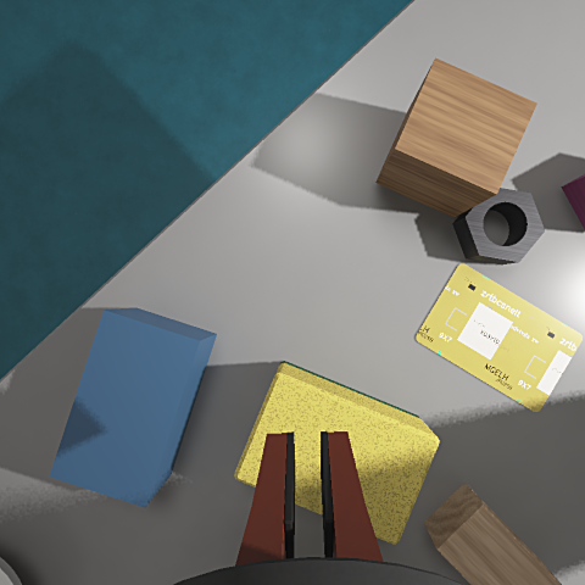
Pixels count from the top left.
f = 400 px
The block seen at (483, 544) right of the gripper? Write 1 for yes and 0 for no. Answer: 1
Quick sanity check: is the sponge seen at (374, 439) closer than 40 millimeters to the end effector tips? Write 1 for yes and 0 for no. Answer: 0
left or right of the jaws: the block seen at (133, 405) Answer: left
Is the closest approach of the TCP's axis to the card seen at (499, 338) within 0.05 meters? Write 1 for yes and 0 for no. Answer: 0
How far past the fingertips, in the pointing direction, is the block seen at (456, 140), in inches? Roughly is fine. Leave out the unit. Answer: 4
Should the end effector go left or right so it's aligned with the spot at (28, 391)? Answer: left
